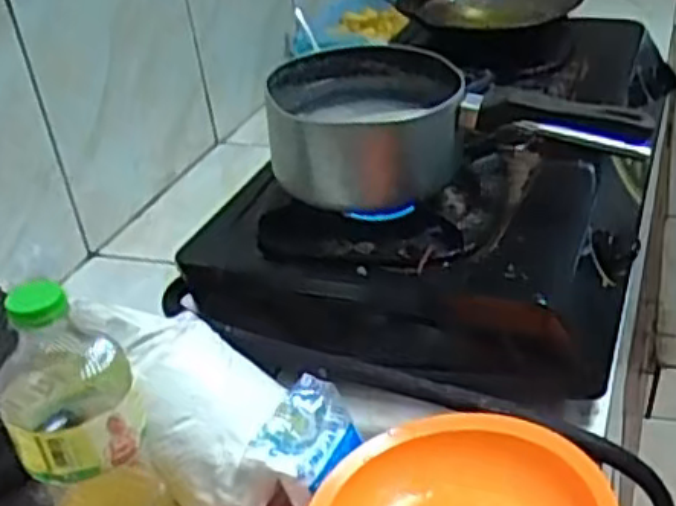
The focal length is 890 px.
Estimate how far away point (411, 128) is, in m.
0.720
